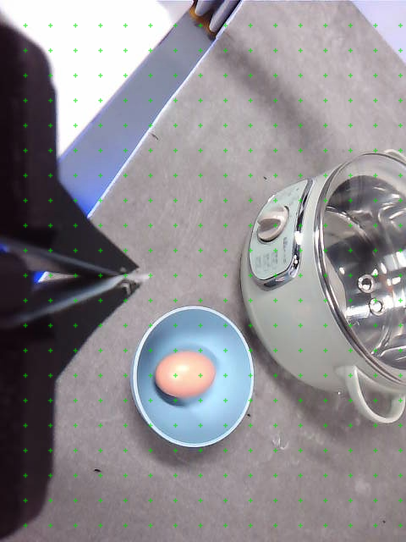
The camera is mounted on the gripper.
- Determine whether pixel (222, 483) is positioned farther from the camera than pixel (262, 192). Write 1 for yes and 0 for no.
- 0
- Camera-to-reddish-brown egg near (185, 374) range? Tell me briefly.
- I'd say 35 cm.
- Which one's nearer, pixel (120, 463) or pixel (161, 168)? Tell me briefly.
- Looks like pixel (120, 463).
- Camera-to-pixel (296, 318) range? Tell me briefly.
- That's 36 cm.
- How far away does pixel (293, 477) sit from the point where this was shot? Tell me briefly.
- Pixel (293, 477) sits about 43 cm away.
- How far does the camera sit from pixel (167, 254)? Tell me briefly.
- It's roughly 41 cm from the lens.
